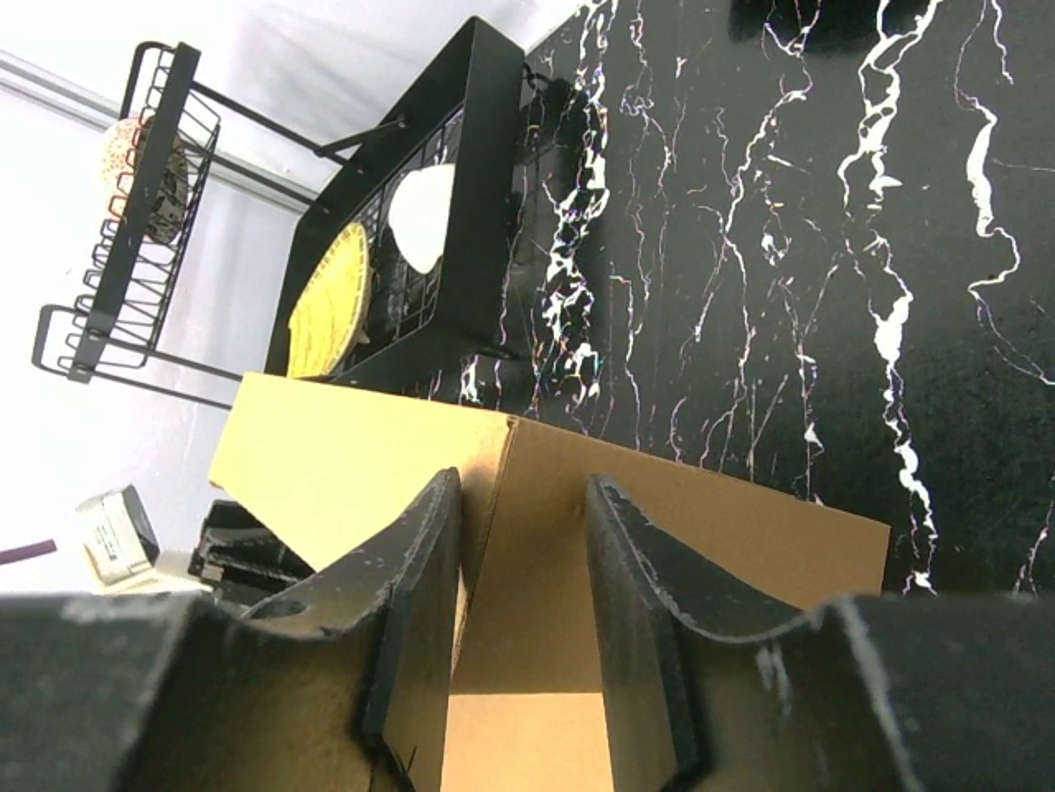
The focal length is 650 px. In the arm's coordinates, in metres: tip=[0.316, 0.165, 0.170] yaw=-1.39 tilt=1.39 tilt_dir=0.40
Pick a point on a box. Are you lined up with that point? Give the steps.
Box: at (323, 461)
Spot straight below the gripper: (526, 487)
Error right in the picture ≈ -0.097 m
Error up in the picture ≈ 0.030 m
Picture right, in the arm's axes = (cos(yaw), sin(yaw)) = (cos(-1.39), sin(-1.39)) = (0.180, -0.984)
Picture up, in the arm's axes = (-sin(yaw), cos(yaw)) = (0.984, 0.180)
Move = error right × picture right + error up × picture up = -0.097 × (0.180, -0.984) + 0.030 × (0.984, 0.180) = (0.012, 0.101) m
Goal = tip + move = (0.316, 0.165) + (0.012, 0.101) = (0.328, 0.266) m
Distance to move = √(0.012² + 0.101²) = 0.102 m
Lined up (within 0.02 m)? 0.102 ≥ 0.02, so no
